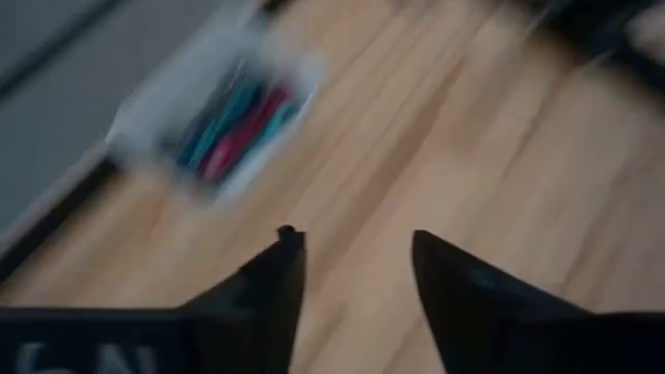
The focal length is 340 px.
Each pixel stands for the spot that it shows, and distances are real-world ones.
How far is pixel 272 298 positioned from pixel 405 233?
0.364 m

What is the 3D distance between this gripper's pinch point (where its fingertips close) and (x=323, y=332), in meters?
0.297

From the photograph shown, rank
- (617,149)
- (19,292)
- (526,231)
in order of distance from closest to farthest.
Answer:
(19,292), (526,231), (617,149)

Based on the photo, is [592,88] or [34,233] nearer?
[34,233]

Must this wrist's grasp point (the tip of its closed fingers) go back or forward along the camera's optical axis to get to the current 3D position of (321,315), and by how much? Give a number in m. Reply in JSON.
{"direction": "forward", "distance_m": 0.266}

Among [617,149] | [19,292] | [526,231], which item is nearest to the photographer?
[19,292]

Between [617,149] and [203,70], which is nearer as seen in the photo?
[203,70]

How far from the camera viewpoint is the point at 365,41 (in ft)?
1.593

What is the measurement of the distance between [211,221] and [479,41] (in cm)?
46.5

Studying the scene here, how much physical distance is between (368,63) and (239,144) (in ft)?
0.717

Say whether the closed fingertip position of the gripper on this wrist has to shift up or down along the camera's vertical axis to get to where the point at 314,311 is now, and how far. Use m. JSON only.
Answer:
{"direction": "down", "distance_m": 0.117}

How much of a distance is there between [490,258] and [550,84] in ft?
0.947

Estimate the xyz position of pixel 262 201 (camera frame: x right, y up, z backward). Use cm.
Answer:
(-8.6, -1.3, -40.2)

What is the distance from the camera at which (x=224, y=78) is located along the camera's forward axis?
16.52 inches

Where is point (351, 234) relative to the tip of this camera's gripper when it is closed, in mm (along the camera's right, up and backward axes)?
(10, -34, -295)

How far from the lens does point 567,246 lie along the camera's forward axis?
0.435m

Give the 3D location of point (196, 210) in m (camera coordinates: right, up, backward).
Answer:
(-0.160, -0.024, -0.389)

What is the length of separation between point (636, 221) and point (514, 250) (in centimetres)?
18.9

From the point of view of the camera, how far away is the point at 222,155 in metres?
0.387

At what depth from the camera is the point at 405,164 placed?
1.442 feet

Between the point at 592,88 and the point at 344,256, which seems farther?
the point at 592,88

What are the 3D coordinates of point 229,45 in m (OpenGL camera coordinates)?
(-0.125, 0.172, -0.397)

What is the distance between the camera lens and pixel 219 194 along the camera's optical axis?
39.4 centimetres

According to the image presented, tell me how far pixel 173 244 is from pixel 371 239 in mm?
228

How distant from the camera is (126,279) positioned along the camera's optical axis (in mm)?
359

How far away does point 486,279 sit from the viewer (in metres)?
0.072

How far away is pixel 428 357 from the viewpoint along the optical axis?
37.8cm
